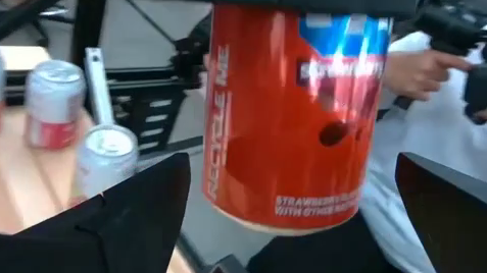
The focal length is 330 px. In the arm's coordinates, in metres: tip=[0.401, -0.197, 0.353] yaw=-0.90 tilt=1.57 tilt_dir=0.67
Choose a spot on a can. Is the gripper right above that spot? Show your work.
Can: pixel (290, 107)
Going straight down, the gripper lands at: (293, 167)
Offset right in the image ≈ -0.010 m
Offset up in the image ≈ 0.000 m
Image right, in the arm's axes = (cos(yaw), sin(yaw)) = (cos(-0.90), sin(-0.90)) = (0.622, -0.783)
Image up, in the arm's axes = (-sin(yaw), cos(yaw)) = (0.783, 0.622)
Move = offset right × image right + offset up × image up = -0.010 × (0.622, -0.783) + 0.000 × (0.783, 0.622) = (-0.006, 0.008) m
Target = tip + move = (0.401, -0.197) + (-0.006, 0.008) = (0.395, -0.189) m
Length of the move = √((-0.006)² + 0.008²) = 0.010 m
Lined up (within 0.02 m)? 0.010 < 0.02, so yes
